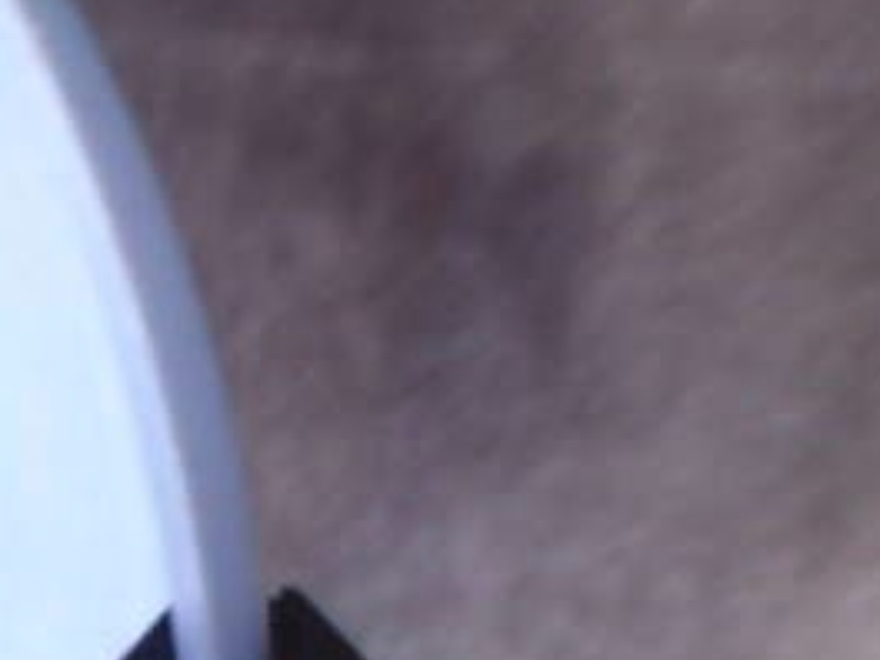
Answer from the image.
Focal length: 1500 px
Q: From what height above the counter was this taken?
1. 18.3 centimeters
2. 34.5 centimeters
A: 1.
